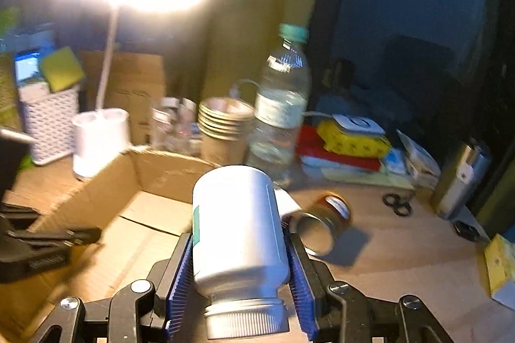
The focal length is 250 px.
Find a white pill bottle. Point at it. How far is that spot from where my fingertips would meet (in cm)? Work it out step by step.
Where the fingertips would meet: at (240, 242), depth ≈ 12.9 cm
White pill bottle: at (239, 225), depth ≈ 9.6 cm
Ahead = object depth - fingertip depth = 9.6 - 12.9 = -3.3 cm
Right of the fingertips ≈ -0.1 cm
Down from the fingertips ≈ -1.6 cm
Distance = √(ahead² + right² + down²) = √((-3.3)² + (-0.1)² + (-1.6)²) = 3.7 cm
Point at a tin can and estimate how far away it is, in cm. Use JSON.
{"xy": [324, 221], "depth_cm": 25.4}
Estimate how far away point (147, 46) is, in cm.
39.8
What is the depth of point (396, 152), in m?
0.479
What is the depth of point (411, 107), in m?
0.563
